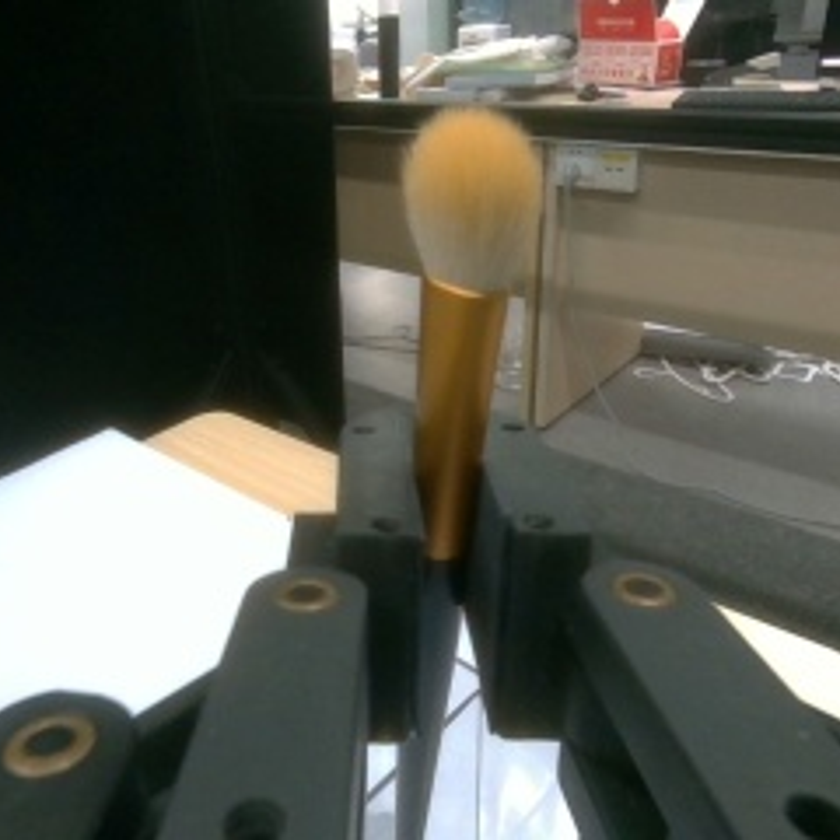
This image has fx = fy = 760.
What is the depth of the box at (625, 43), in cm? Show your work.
Real size ≈ 20.4 cm
Endpoints: (582, 43), (680, 43)
Size in the image = 680 - 582 = 98 px
Distance = focal length × real size / size in the image = 760 × 20.4 / 98 = 158.2 cm
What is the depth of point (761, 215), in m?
1.338
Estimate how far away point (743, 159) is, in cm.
131.3
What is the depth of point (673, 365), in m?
2.131
